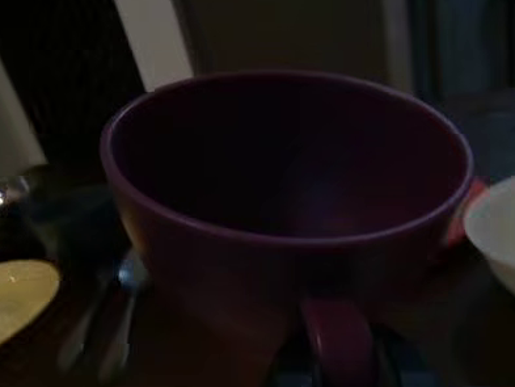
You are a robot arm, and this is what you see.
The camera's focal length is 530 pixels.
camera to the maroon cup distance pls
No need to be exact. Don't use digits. eighteen centimetres
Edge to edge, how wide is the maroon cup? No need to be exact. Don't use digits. eight centimetres
